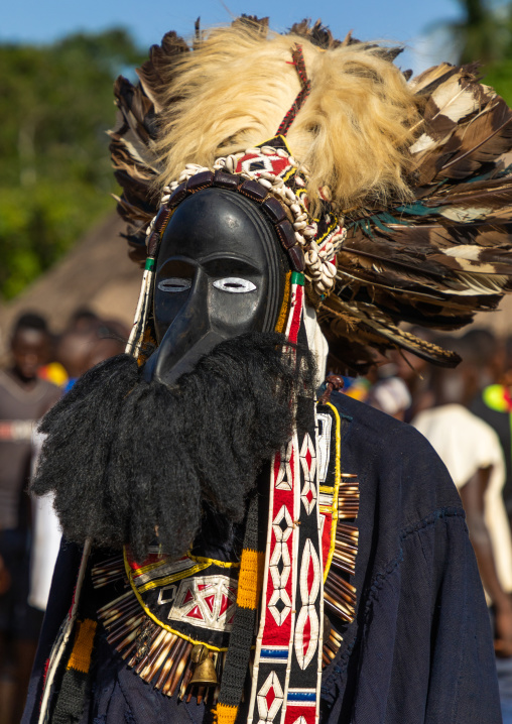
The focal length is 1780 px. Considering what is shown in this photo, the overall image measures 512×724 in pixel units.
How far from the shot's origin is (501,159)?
477 centimetres

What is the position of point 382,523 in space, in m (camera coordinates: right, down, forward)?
(0.28, 0.36, 3.91)

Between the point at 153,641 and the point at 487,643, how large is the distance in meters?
0.76

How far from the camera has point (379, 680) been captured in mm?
3705

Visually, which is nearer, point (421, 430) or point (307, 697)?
point (307, 697)

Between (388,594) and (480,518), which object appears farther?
(480,518)

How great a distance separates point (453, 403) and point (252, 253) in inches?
296

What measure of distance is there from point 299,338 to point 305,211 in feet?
0.97

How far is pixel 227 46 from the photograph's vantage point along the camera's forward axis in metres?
4.77

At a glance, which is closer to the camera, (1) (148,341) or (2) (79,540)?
(2) (79,540)

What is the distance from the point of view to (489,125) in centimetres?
457

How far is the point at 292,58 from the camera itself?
4.61 m

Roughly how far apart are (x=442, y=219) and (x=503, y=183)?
18 cm

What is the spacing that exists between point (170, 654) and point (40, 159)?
7549cm

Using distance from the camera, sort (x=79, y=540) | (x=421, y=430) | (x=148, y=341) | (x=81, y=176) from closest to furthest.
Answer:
(x=79, y=540) < (x=148, y=341) < (x=421, y=430) < (x=81, y=176)

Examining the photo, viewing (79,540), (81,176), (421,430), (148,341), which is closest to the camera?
(79,540)

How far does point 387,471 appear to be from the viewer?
402cm

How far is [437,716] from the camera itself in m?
3.79

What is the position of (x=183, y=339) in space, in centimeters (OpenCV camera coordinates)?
(-15, -5, 372)

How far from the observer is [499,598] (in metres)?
11.6

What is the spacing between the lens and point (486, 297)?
4879mm

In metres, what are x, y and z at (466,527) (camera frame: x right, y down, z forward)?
(0.48, 0.38, 4.04)

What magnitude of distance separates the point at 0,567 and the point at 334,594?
6040 millimetres
